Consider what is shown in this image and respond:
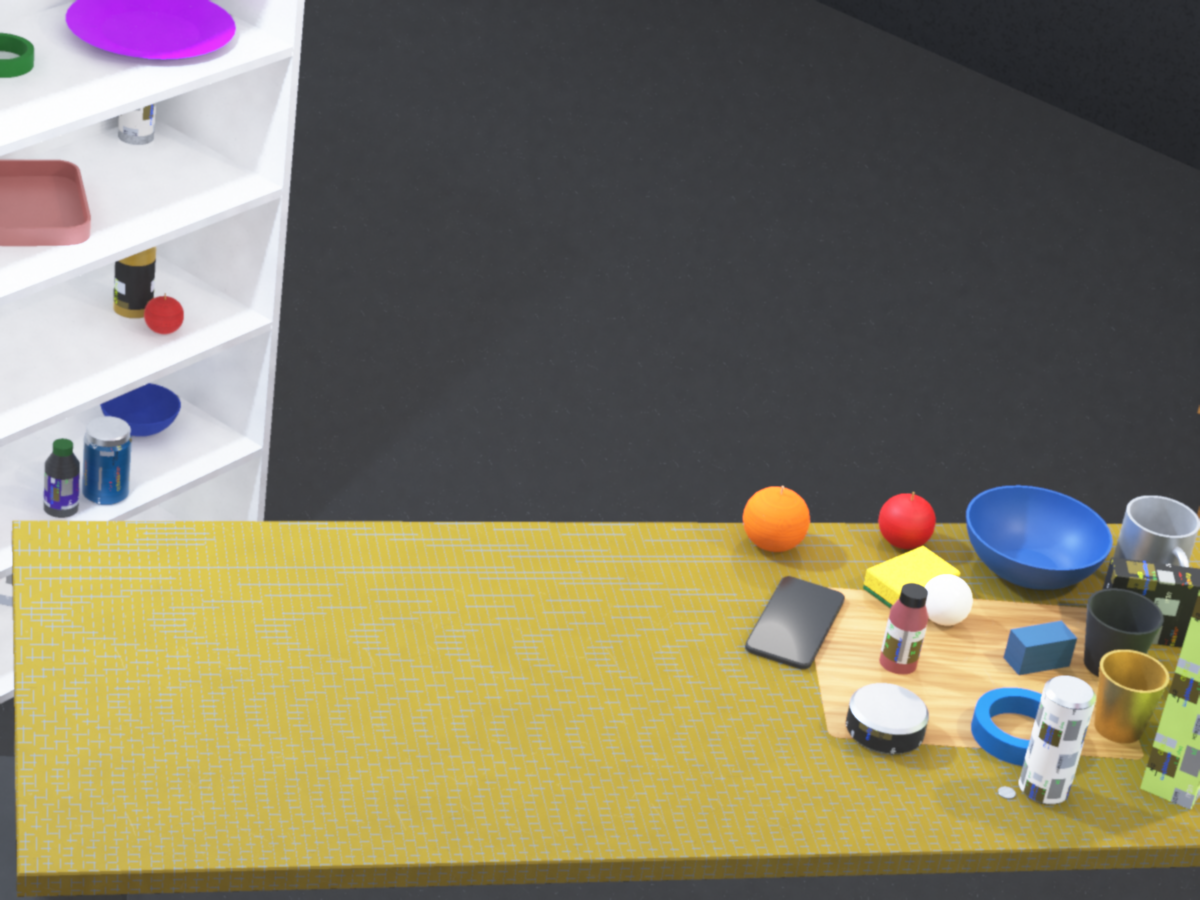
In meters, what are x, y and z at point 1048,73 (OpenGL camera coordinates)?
(1.032, 0.866, -6.455)

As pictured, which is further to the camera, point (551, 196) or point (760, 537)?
point (551, 196)

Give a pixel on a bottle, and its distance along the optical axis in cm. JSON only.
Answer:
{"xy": [905, 630], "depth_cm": 304.2}

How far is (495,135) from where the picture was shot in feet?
19.606

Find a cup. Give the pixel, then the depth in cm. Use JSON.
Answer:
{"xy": [1118, 624], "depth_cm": 314.7}

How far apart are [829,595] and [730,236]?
2628 millimetres

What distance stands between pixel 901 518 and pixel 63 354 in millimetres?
1451

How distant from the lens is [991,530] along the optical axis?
3.308 metres

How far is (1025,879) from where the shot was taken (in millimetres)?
4140

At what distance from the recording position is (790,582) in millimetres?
3181

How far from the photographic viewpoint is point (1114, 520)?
5.005 metres

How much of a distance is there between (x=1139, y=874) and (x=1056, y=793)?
53.23 inches

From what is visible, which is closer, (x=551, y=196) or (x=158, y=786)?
(x=158, y=786)

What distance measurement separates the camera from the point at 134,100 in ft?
12.547

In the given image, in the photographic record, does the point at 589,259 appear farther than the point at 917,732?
Yes

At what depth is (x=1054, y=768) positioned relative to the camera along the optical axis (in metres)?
2.884

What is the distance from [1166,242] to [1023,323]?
56.0 cm

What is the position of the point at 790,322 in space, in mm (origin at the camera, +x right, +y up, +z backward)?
(371, 248, -5458)

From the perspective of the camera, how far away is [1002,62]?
21.412 ft
